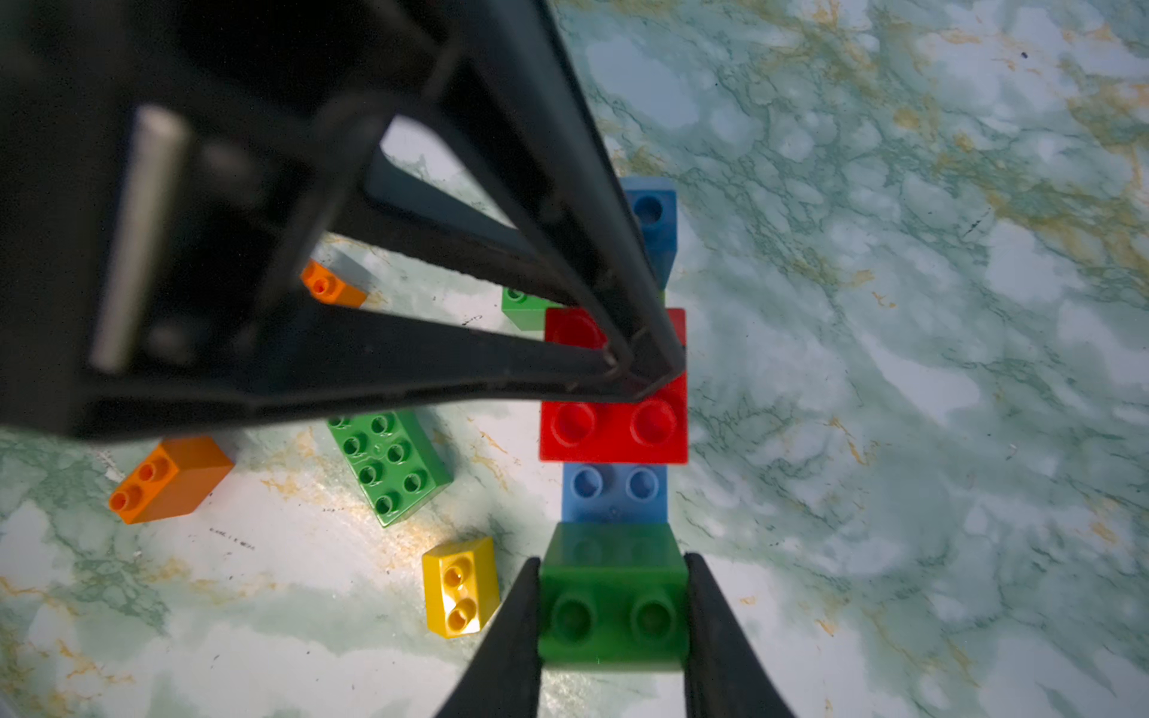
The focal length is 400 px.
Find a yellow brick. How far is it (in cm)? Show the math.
Pixel: (461, 581)
Endpoints: (425, 592), (497, 583)
Size in the image = sqrt((497 - 425)^2 + (592 - 583)^2) = 73 px
Real size ≈ 3.2 cm
Distance from the camera = focal length * real size / size in the image = 400 * 3.2 / 73 = 17.5 cm
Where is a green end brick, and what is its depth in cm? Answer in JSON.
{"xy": [385, 444], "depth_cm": 19.5}
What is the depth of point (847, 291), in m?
0.222
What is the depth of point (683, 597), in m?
0.081
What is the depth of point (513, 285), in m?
0.090
